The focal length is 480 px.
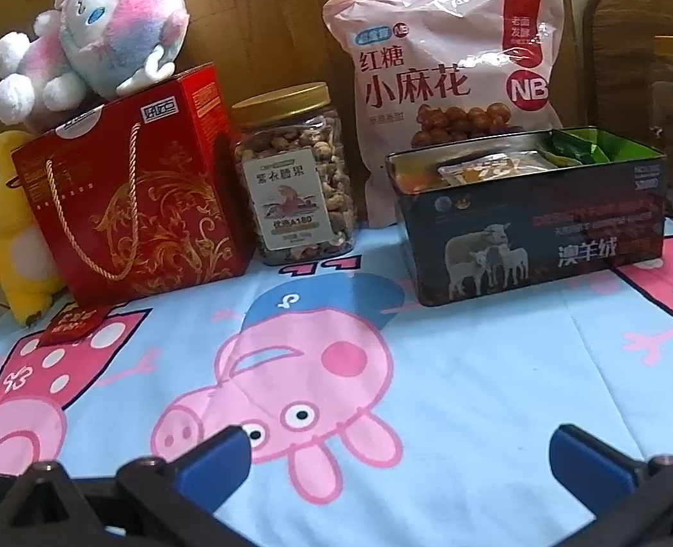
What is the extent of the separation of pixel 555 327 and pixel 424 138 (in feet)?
0.74

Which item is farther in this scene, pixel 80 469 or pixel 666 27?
pixel 666 27

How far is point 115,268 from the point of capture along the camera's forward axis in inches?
17.76

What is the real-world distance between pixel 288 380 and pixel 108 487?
8.44 inches

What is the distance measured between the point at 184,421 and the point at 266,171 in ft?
0.73

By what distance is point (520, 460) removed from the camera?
0.20 metres

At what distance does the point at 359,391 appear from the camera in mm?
272

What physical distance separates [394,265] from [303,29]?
0.897ft

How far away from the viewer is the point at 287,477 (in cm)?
22.9

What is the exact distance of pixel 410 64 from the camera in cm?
40.8

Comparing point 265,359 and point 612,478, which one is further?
point 265,359

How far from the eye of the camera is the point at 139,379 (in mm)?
336

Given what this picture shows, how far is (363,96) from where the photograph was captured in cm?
43.5

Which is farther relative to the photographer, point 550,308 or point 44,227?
point 44,227

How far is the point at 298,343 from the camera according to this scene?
0.33m

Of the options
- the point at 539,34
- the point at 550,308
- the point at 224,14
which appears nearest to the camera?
the point at 550,308

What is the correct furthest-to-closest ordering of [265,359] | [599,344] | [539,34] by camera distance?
[539,34], [265,359], [599,344]

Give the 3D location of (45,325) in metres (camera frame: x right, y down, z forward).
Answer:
(-0.339, 0.050, 0.474)

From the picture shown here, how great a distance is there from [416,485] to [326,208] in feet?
0.89

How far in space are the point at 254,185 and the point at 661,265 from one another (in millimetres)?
346

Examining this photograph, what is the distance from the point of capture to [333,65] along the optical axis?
47.2 centimetres

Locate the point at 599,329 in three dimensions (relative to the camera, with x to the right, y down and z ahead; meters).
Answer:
(0.163, 0.033, 0.263)

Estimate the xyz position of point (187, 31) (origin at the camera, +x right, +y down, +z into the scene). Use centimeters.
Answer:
(-17.2, -26.9, 46.3)
